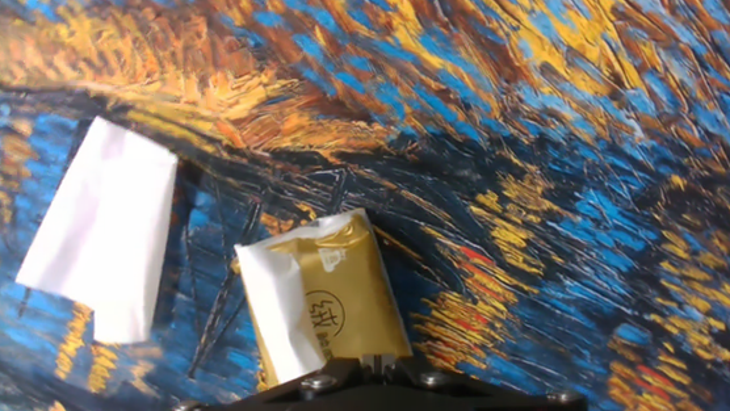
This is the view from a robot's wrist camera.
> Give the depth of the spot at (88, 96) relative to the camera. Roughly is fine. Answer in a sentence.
The estimated depth of the spot at (88, 96) from the camera is 17 in.
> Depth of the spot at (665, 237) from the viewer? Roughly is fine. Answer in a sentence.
From the look of it, the spot at (665, 237) is 15 in from the camera.
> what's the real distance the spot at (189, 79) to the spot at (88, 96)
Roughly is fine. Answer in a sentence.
Measured point to point, the spot at (189, 79) and the spot at (88, 96) are 3 in apart.
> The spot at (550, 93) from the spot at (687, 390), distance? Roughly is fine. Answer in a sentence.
The spot at (687, 390) lies at a distance from the spot at (550, 93) of about 9 in.
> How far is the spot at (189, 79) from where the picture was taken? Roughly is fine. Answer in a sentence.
The estimated depth of the spot at (189, 79) from the camera is 17 in.
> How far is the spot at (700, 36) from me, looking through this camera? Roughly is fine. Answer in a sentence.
In this image, the depth of the spot at (700, 36) is roughly 15 in.
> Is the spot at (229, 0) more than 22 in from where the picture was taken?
No.
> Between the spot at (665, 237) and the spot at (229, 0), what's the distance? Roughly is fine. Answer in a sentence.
distance from the spot at (665, 237) to the spot at (229, 0) is roughly 13 in
